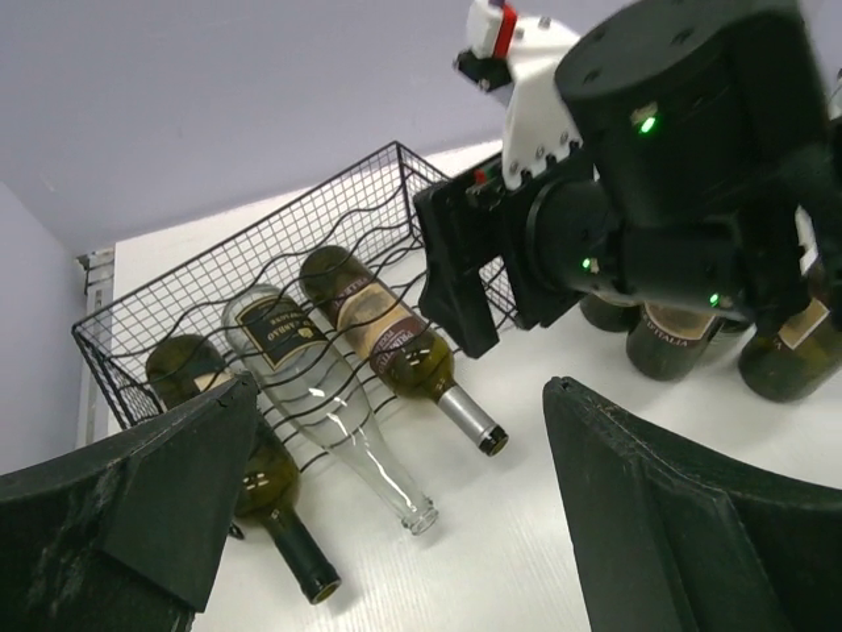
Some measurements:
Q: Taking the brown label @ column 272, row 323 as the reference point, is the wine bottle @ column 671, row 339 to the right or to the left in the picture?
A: right
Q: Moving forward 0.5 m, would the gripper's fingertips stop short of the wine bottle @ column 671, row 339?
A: no
